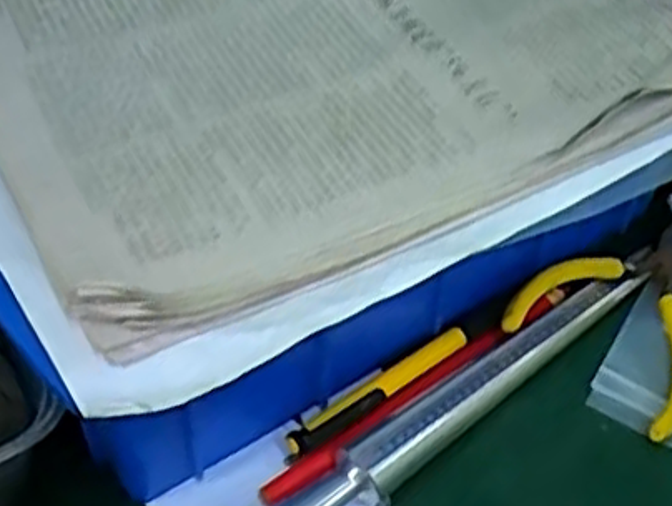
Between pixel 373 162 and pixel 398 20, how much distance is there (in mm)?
86

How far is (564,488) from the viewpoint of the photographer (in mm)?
368

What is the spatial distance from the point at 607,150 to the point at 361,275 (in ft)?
0.342

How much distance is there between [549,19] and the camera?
0.391m

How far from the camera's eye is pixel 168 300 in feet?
0.983

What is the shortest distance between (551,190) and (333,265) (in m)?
0.083

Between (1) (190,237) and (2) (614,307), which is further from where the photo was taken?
(2) (614,307)

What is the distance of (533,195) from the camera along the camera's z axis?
13.08 inches

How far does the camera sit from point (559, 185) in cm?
33.6

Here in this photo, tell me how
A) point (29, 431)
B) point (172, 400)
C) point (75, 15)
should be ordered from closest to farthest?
point (172, 400) → point (29, 431) → point (75, 15)

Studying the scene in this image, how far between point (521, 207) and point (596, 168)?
3.4 cm

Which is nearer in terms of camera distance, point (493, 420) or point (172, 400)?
point (172, 400)

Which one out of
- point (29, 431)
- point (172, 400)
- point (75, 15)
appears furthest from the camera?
point (75, 15)

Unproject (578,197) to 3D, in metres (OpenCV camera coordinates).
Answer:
(0.084, -0.019, 0.338)

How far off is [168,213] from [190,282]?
0.028 meters

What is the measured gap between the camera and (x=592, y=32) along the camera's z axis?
0.383 metres

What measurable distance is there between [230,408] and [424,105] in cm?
13.5

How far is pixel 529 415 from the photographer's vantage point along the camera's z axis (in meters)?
0.386

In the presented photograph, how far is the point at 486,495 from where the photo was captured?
364 mm

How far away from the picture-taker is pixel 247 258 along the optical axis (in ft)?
1.015

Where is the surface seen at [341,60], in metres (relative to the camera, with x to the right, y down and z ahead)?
(0.002, -0.075, 0.375)

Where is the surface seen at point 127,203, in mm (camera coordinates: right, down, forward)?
(-69, -16, 321)
